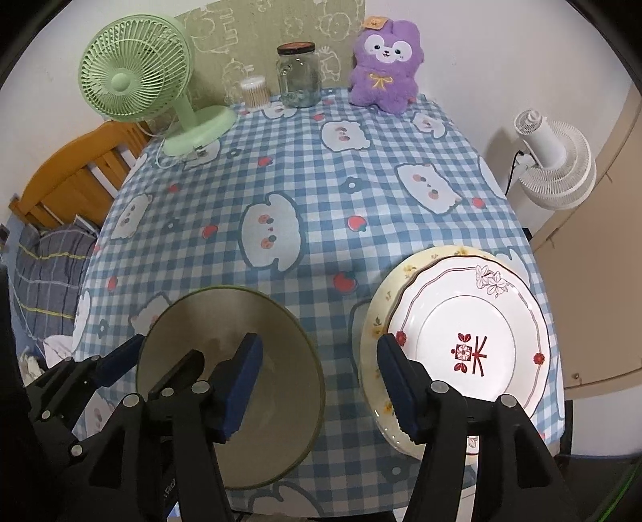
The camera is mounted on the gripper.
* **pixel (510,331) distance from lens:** 19.1 centimeters
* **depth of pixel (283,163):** 34.3 centimeters
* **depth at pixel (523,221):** 96.2 centimeters
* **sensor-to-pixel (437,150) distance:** 35.1 centimeters
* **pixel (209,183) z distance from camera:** 34.1 centimeters
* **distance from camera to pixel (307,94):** 39.8 centimeters
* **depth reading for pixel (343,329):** 23.7 centimeters
